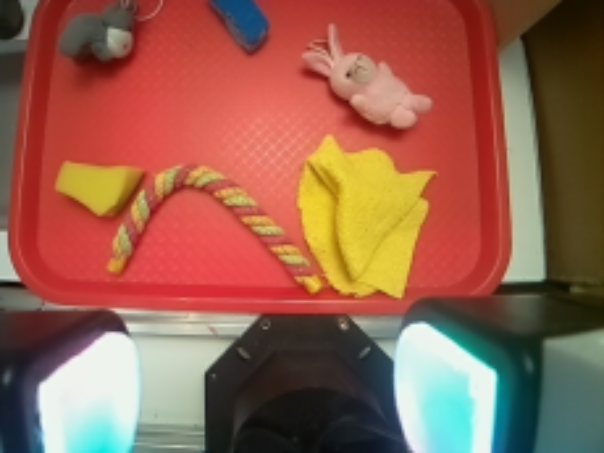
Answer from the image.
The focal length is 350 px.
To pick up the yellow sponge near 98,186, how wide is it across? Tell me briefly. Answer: Something like 40 mm.
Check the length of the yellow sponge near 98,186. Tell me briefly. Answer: That's around 64 mm.
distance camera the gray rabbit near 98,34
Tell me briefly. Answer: The camera is 272 mm from the gray rabbit near 98,34.
